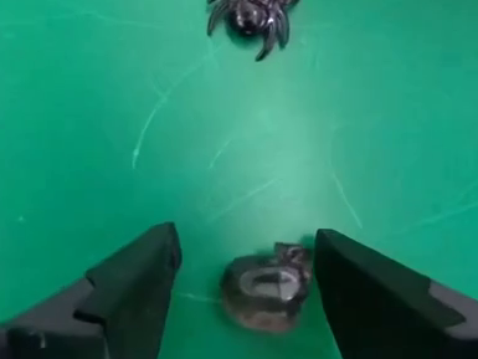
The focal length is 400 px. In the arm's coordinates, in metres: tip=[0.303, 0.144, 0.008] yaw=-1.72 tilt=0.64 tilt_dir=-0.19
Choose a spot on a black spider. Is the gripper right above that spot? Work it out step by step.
Black spider: at (255, 6)
Spot straight below the gripper: (248, 243)
Offset right in the picture ≈ 0.002 m
Offset up in the picture ≈ 0.069 m
Picture right, in the arm's axes = (cos(yaw), sin(yaw)) = (cos(-1.72), sin(-1.72)) = (-0.149, -0.989)
Picture up, in the arm's axes = (-sin(yaw), cos(yaw)) = (0.989, -0.149)
Move = offset right × picture right + offset up × picture up = 0.002 × (-0.149, -0.989) + 0.069 × (0.989, -0.149) = (0.068, -0.012) m
Target = tip + move = (0.303, 0.144) + (0.068, -0.012) = (0.371, 0.132) m
Distance to move = √(0.068² + (-0.012)²) = 0.069 m
Lined up (within 0.02 m)? 0.069 ≥ 0.02, so no
